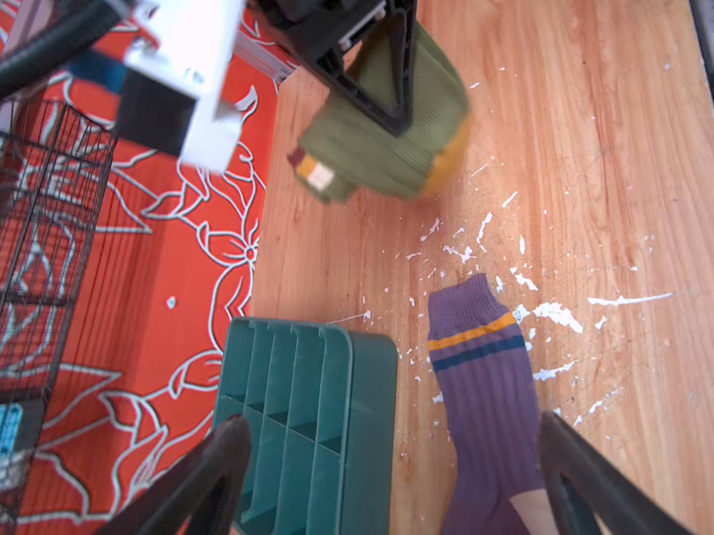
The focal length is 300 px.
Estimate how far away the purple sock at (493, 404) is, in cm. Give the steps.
Physical span ≈ 8.3 cm
Opposite edges: (446, 408), (537, 401)
Span in the image = √((537 - 446)² + (408 - 401)²) = 91 px
Depth = focal length × physical span / span in the image = 300 × 8.3 / 91 = 27.4 cm
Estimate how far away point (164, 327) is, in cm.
56.1
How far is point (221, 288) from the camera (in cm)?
64.3
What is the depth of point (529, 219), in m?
0.287
